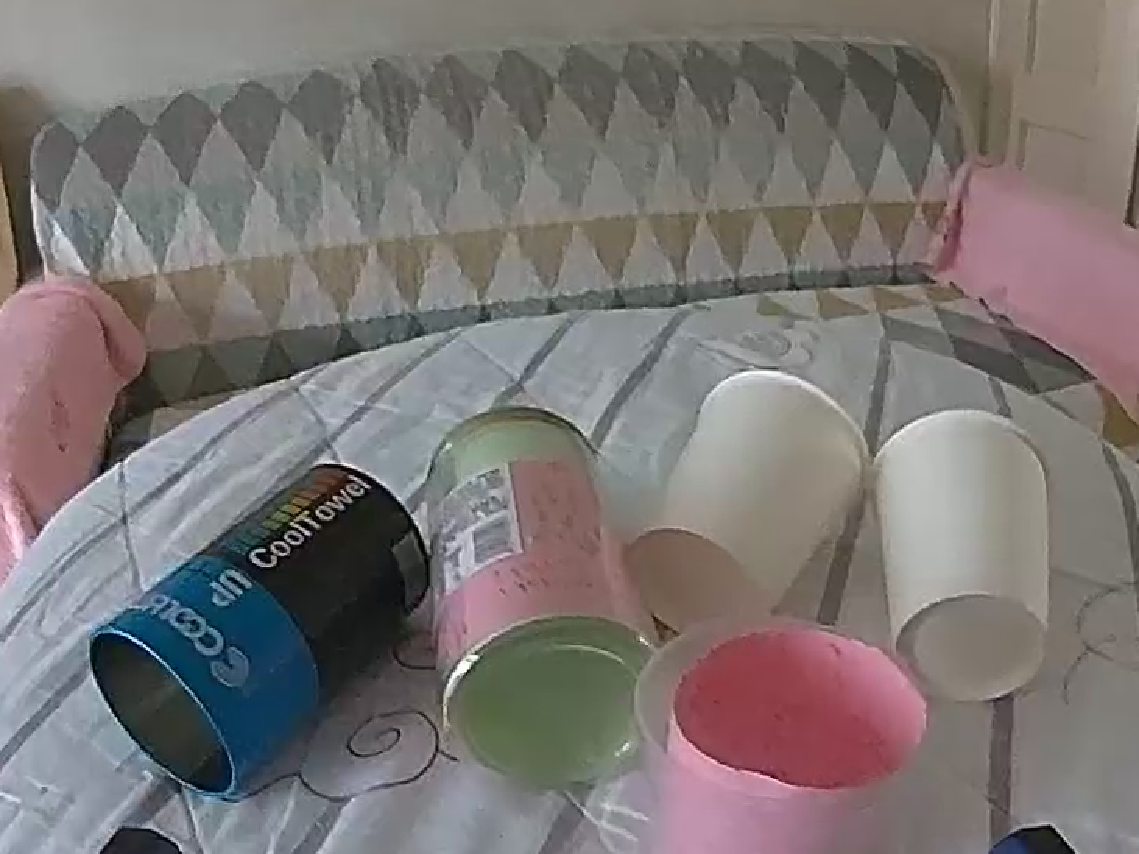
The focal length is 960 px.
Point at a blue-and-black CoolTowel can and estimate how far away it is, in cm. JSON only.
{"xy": [225, 661], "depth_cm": 26.1}
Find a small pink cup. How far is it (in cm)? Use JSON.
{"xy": [796, 731], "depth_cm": 23.7}
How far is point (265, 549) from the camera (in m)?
0.290
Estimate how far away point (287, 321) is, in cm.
132.9
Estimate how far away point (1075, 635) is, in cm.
32.9
